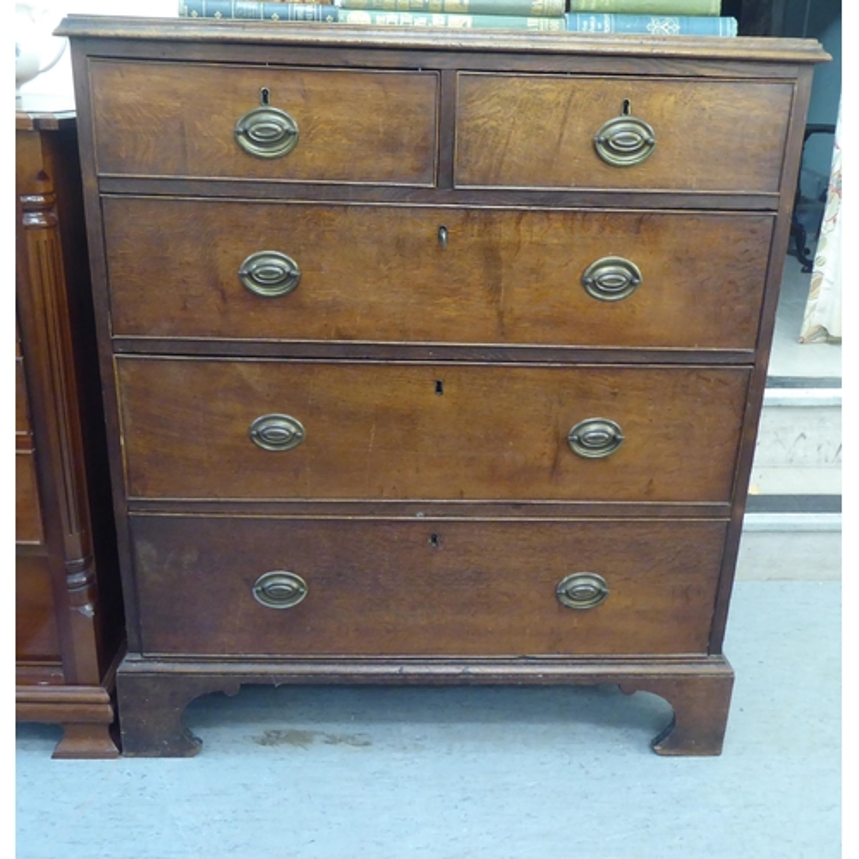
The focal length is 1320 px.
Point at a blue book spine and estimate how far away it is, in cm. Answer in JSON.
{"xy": [651, 24], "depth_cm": 164.6}
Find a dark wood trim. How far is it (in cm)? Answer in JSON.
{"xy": [433, 36], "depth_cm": 154.1}
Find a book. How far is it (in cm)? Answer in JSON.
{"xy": [449, 21], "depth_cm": 159.7}
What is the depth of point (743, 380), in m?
1.697
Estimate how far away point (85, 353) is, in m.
1.738
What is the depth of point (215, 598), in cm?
176.0
